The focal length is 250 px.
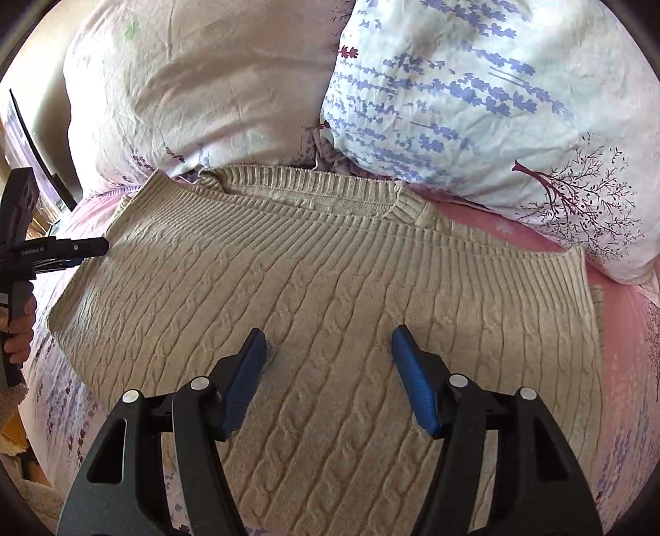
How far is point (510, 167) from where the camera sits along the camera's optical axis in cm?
12.5

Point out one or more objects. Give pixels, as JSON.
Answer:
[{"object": "beige cable-knit sweater", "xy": [330, 289]}]

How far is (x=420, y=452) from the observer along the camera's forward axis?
8.5 centimetres

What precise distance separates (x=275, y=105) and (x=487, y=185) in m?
0.172

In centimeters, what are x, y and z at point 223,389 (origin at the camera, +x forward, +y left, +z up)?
(7.1, 3.5, -4.0)

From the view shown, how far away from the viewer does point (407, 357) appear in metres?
0.093

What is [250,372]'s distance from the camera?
9.0 cm

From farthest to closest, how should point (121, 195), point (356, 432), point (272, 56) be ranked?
1. point (121, 195)
2. point (272, 56)
3. point (356, 432)

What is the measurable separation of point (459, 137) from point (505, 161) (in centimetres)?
3.5

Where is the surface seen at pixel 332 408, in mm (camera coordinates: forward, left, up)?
(100, -1, -62)

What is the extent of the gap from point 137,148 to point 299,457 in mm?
312

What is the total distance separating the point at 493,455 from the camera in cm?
7.2

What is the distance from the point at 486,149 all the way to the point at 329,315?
141mm

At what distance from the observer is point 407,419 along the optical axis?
94mm

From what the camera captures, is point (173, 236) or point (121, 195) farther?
point (121, 195)

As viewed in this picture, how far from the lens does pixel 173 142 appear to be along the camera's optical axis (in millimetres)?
192

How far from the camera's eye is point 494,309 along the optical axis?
4.86 inches

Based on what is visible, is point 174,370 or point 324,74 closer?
point 174,370
